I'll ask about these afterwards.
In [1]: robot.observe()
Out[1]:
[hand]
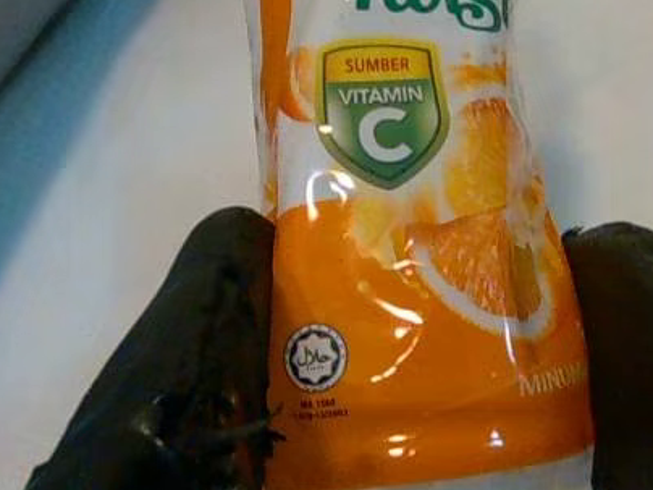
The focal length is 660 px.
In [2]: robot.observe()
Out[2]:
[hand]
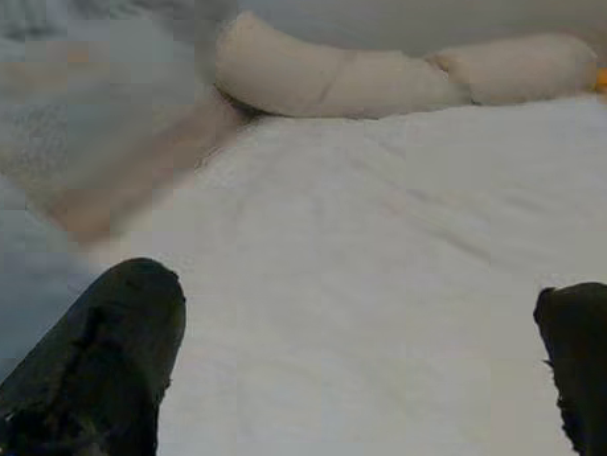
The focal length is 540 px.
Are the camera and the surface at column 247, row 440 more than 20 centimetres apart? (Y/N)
Y
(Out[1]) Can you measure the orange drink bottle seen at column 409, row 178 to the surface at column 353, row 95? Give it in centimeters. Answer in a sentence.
The surface at column 353, row 95 lies at a distance from the orange drink bottle seen at column 409, row 178 of about 1.5 centimetres.
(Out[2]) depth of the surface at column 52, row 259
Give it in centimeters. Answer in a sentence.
Seen from the camera, the surface at column 52, row 259 lies at a depth of 47.7 centimetres.
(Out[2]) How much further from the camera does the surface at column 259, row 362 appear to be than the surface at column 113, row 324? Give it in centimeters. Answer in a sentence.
The surface at column 259, row 362 sits deeper in the scene than the surface at column 113, row 324, by 35.7 centimetres.
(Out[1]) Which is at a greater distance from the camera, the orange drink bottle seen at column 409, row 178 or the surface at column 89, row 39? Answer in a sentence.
Comparing the surface at column 89, row 39 and the orange drink bottle seen at column 409, row 178, the more distant object is the surface at column 89, row 39.
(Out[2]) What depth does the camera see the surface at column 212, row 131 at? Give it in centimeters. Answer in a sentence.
The camera is separated from the surface at column 212, row 131 by 101.2 centimetres.
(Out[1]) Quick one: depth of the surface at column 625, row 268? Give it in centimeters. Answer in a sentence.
Seen from the camera, the surface at column 625, row 268 lies at a depth of 7.8 centimetres.
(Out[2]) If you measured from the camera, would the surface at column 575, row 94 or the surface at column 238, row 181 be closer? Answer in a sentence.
Looking at the surface at column 575, row 94 and the surface at column 238, row 181, what sits nearer the lens is the surface at column 238, row 181.
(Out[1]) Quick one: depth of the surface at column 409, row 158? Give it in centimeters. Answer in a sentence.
The camera sees the surface at column 409, row 158 at a depth of 8.6 centimetres.
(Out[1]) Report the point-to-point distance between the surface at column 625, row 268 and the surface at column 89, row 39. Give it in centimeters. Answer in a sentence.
The surface at column 625, row 268 and the surface at column 89, row 39 sit about 23.3 centimetres from each other.
